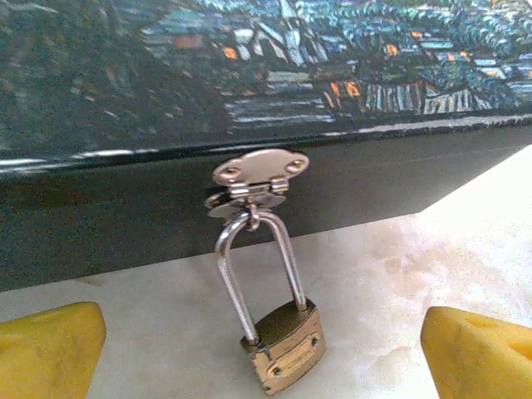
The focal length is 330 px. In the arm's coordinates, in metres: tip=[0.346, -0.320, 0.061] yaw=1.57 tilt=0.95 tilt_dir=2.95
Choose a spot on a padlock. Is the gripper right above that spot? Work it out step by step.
Padlock: at (286, 347)
Where the gripper would land: (248, 328)
Error right in the picture ≈ 0.014 m
Error up in the picture ≈ -0.006 m
Picture right, in the arm's axes = (cos(yaw), sin(yaw)) = (cos(1.57), sin(1.57)) = (0.001, 1.000)
Picture up, in the arm's axes = (-sin(yaw), cos(yaw)) = (-1.000, 0.001)
Move = error right * picture right + error up * picture up = 0.014 * (0.001, 1.000) + (-0.006) * (-1.000, 0.001) = (0.006, 0.014) m
New position = tip + move = (0.346, -0.320) + (0.006, 0.014) = (0.352, -0.306) m
Distance to move = sqrt(0.006^2 + 0.014^2) = 0.015 m
Lined up (within 0.02 m)? 0.015 < 0.02, so yes
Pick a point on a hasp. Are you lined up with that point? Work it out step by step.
Hasp: at (258, 170)
Where the gripper would land: (248, 328)
Error right in the picture ≈ -0.010 m (as if seen from straight overhead; perspective puts the point's pixel right of the landing spot)
Error up in the picture ≈ 0.029 m
Picture right, in the arm's axes = (cos(yaw), sin(yaw)) = (cos(1.57), sin(1.57)) = (0.001, 1.000)
Picture up, in the arm's axes = (-sin(yaw), cos(yaw)) = (-1.000, 0.001)
Move = error right * picture right + error up * picture up = -0.010 * (0.001, 1.000) + 0.029 * (-1.000, 0.001) = (-0.029, -0.010) m
New position = tip + move = (0.346, -0.320) + (-0.029, -0.010) = (0.317, -0.330) m
Distance to move = sqrt((-0.029)^2 + (-0.010)^2) = 0.031 m
Lined up (within 0.02 m)? 0.031 >= 0.02, so no
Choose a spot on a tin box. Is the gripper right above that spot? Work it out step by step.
Tin box: at (249, 75)
Where the gripper would land: (248, 328)
Error right in the picture ≈ -0.015 m
Error up in the picture ≈ 0.050 m
Picture right, in the arm's axes = (cos(yaw), sin(yaw)) = (cos(1.57), sin(1.57)) = (0.001, 1.000)
Picture up, in the arm's axes = (-sin(yaw), cos(yaw)) = (-1.000, 0.001)
Move = error right * picture right + error up * picture up = -0.015 * (0.001, 1.000) + 0.050 * (-1.000, 0.001) = (-0.050, -0.015) m
New position = tip + move = (0.346, -0.320) + (-0.050, -0.015) = (0.296, -0.335) m
Distance to move = sqrt((-0.050)^2 + (-0.015)^2) = 0.052 m
Lined up (within 0.02 m)? 0.052 >= 0.02, so no
